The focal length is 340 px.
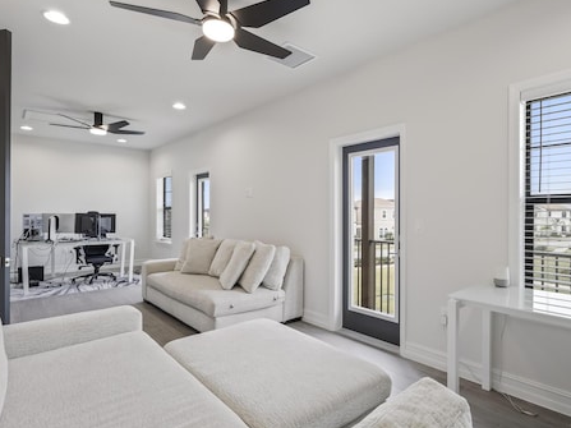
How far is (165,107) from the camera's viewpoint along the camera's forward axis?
16.2 feet

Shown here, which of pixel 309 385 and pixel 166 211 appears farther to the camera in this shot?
pixel 166 211

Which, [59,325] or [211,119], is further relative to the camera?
[211,119]

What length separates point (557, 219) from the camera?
210cm

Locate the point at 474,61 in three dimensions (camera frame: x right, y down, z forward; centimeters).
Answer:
(143, -115, 243)

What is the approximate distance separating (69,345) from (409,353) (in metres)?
2.47

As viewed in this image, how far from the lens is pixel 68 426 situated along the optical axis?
4.14 feet

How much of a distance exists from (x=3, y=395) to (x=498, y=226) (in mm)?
2768

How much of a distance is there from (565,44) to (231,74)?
9.50 feet

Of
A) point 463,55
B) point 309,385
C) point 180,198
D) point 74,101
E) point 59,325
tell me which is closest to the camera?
point 309,385

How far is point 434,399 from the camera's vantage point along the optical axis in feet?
2.69

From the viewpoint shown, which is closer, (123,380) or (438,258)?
(123,380)

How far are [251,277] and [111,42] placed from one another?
251 centimetres

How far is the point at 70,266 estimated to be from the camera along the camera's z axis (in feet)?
23.8

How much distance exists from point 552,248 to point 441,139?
43.5 inches

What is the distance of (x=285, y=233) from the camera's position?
4.27m

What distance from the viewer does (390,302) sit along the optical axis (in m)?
3.28

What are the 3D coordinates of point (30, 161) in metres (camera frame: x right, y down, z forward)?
(-4.75, -1.00, 6.88)

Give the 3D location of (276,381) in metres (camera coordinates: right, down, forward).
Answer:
(-0.03, 0.76, 1.59)

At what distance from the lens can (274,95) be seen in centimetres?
426

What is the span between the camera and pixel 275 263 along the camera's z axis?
382cm

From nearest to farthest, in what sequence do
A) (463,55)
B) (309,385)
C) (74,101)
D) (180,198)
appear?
(309,385) < (463,55) < (74,101) < (180,198)

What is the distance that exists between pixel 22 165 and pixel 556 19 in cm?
817
